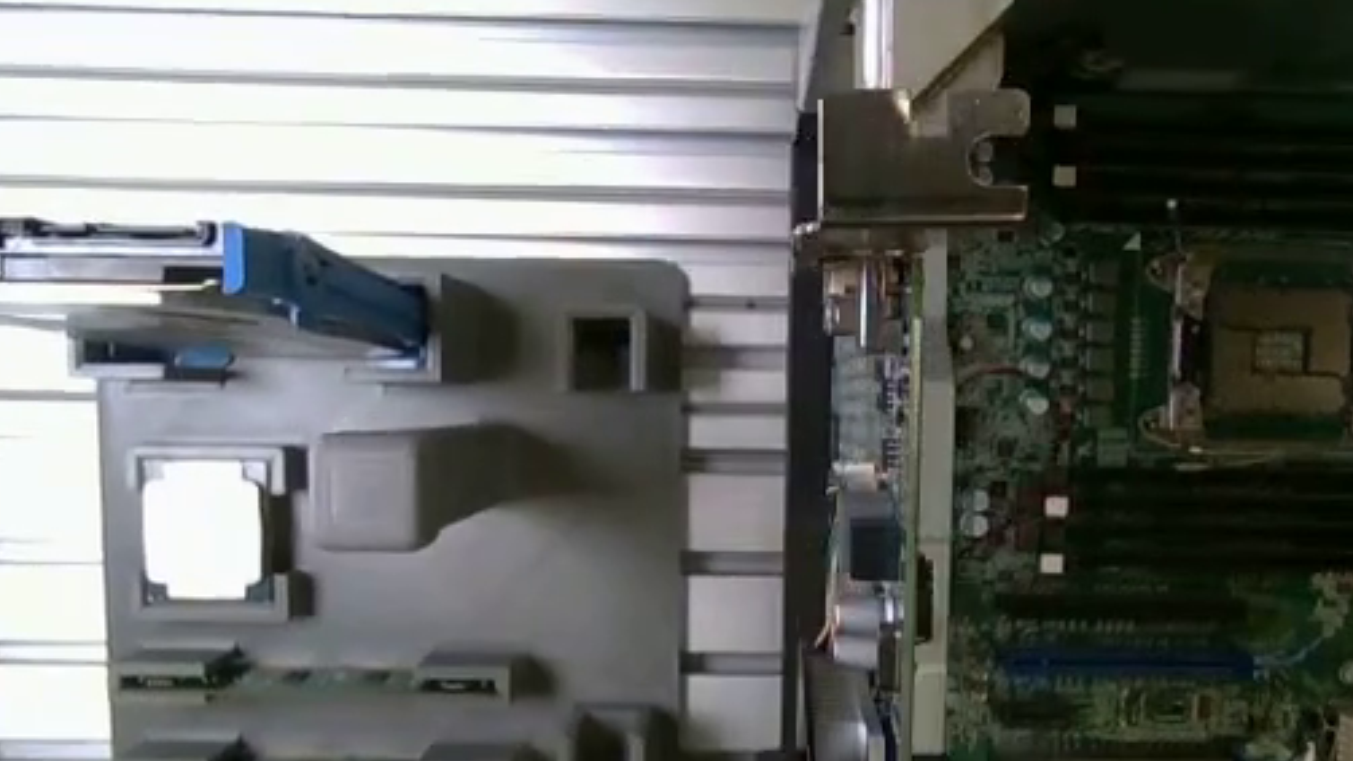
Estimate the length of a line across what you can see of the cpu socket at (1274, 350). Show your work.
Real span ≈ 7.3 cm
Edge pixels: (1273, 441), (1276, 242)
Apparent span = sqrt((1276 - 1273)^2 + (441 - 242)^2) = 199 px
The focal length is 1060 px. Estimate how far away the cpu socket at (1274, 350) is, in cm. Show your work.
Distance = focal length * real span / apparent span = 1060 * 7.3 / 199 = 38.9 cm
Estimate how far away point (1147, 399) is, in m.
0.387
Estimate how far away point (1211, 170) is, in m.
0.380
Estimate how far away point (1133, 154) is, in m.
0.377
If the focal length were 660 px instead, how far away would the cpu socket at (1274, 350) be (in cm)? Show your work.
Distance = focal length * real span / apparent span = 660 * 7.3 / 199 = 24.2 cm
